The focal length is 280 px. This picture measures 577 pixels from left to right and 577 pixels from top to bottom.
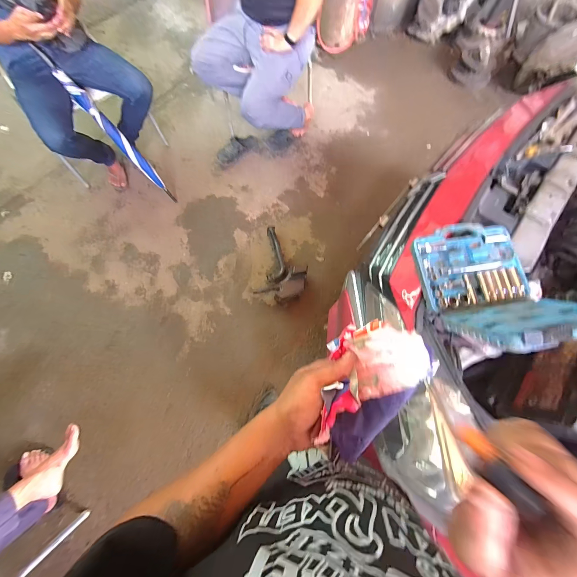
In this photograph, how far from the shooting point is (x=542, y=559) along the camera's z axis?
14.6 cm

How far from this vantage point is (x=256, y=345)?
1.354 meters

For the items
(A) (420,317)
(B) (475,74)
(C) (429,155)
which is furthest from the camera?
(B) (475,74)

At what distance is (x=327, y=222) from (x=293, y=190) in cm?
28.4

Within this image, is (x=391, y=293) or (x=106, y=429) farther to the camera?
(x=106, y=429)

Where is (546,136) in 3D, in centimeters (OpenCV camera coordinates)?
(71.8, -42.4, 77.3)

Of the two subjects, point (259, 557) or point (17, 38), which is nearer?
point (259, 557)

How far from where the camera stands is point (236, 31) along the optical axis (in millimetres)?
1259

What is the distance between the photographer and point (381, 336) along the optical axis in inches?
12.49

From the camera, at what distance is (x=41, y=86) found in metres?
1.147

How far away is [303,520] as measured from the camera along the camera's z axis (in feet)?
0.846

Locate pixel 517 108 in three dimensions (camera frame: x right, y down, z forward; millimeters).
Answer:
(1556, -1223, 1883)

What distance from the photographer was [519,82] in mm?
1873

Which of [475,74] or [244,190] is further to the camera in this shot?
[475,74]

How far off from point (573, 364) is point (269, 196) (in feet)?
4.698

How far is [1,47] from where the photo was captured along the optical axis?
1.128m

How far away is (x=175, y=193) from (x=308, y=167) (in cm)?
79.3

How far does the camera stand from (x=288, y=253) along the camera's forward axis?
58.51 inches

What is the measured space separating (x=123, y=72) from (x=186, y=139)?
19.93 inches

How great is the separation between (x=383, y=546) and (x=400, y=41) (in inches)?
114.03

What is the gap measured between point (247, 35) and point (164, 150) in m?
0.748

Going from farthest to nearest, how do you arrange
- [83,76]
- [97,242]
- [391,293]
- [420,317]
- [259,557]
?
[97,242] → [83,76] → [391,293] → [420,317] → [259,557]

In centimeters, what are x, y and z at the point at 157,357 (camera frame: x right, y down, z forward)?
(-61.0, 32.2, 128.8)
